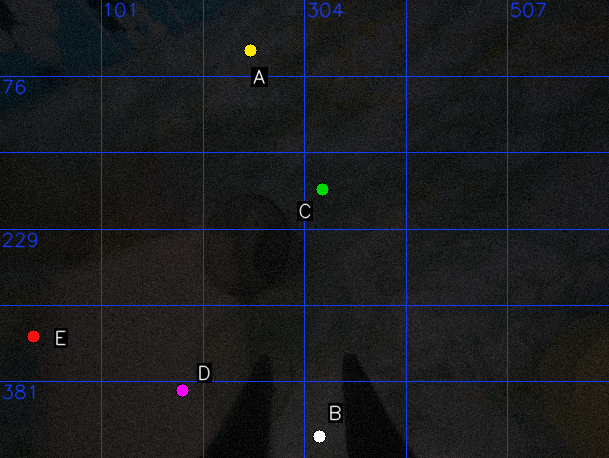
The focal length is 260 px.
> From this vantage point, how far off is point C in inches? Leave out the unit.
10.5
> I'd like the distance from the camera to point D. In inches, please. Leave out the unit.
10.5
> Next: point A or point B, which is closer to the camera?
point B
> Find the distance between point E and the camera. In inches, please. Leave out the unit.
13.0
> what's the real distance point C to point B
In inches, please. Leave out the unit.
8.4
